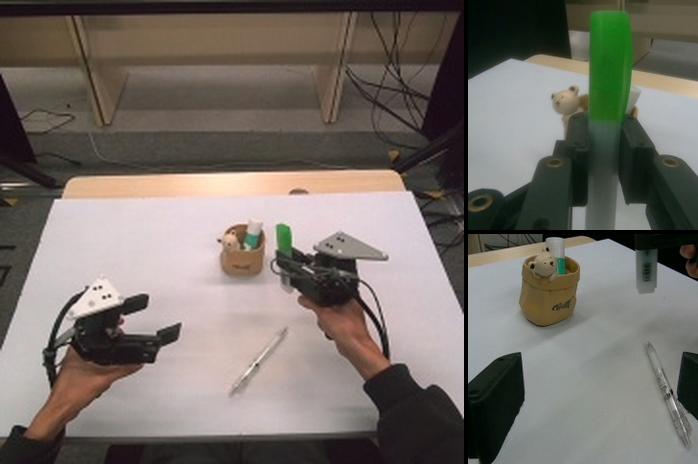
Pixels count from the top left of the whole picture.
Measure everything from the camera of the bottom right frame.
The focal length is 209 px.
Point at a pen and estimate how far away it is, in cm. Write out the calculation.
Pixel: (666, 392)
Edges: (648, 342), (690, 446)
Span in the image = sqrt((690 - 648)^2 + (446 - 342)^2) = 112 px
True span: about 14.6 cm
Depth = focal length * true span / span in the image = 209 * 14.6 / 112 = 27.2 cm
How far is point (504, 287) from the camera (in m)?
0.362
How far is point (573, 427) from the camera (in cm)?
20.8
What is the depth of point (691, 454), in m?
0.208
